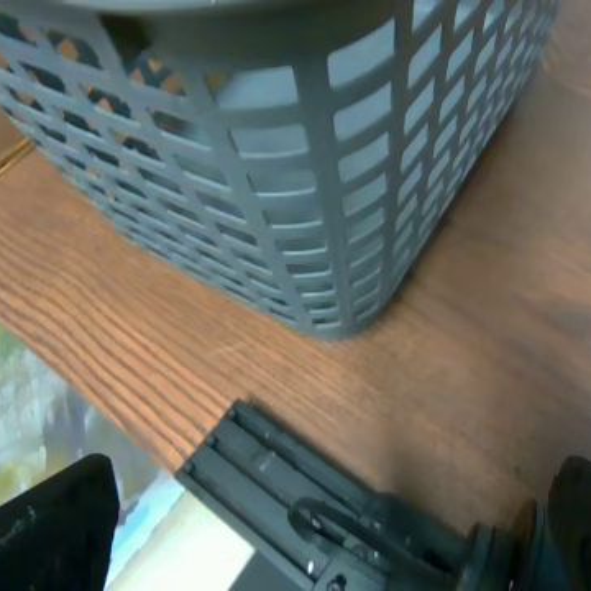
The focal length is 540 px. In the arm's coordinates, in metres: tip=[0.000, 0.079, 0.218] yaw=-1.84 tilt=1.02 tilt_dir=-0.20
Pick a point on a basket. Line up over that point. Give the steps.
Basket: pixel (265, 128)
Where the gripper would land: (372, 581)
Offset right in the image ≈ -0.021 m
Offset up in the image ≈ 0.114 m
Image right, in the arm's axes = (cos(yaw), sin(yaw)) = (cos(-1.84), sin(-1.84)) = (-0.266, -0.964)
Image up, in the arm's axes = (-sin(yaw), cos(yaw)) = (0.964, -0.266)
Move = offset right × image right + offset up × image up = -0.021 × (-0.266, -0.964) + 0.114 × (0.964, -0.266) = (0.115, -0.010) m
Target = tip + move = (0.000, 0.079) + (0.115, -0.010) = (0.115, 0.069) m
Length of the move = √(0.115² + (-0.010)²) = 0.115 m
Lined up to begin with (within 0.02 m)? 0.115 ≥ 0.02, so no
